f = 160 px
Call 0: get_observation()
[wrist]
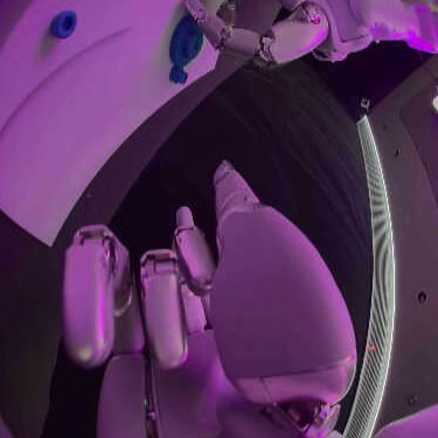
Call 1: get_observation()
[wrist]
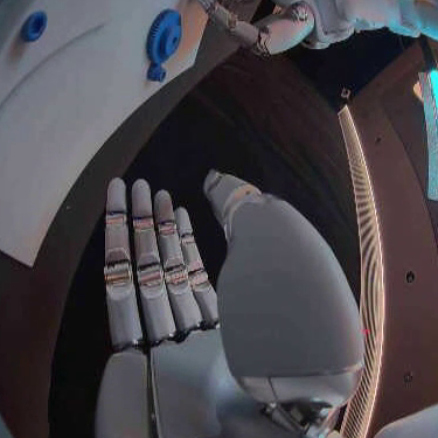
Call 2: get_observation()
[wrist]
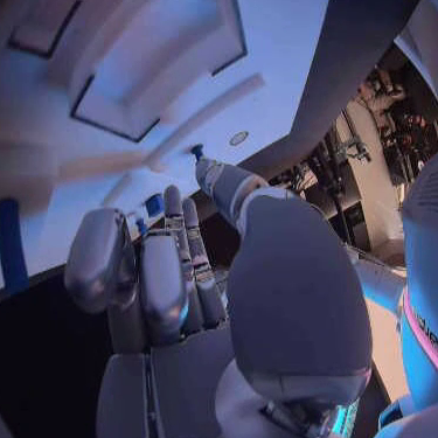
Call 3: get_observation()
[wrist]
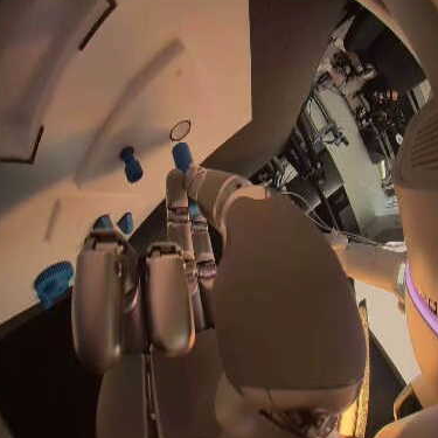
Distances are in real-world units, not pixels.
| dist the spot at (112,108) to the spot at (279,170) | 139.1 centimeters |
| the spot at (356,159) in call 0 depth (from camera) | 157.6 centimeters |
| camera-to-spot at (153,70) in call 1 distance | 16.7 centimeters |
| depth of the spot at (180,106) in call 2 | 9.3 centimeters |
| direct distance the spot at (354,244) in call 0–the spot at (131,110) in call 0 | 165.1 centimeters |
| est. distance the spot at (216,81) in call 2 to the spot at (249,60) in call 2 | 2.3 centimeters |
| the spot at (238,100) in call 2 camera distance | 10.9 centimeters |
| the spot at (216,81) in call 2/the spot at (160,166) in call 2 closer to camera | The spot at (216,81) in call 2 |
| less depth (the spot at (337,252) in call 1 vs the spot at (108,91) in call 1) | The spot at (108,91) in call 1 |
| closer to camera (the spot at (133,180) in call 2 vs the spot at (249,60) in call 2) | The spot at (249,60) in call 2 |
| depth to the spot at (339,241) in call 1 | 113.8 centimeters |
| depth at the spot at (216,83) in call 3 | 11.7 centimeters |
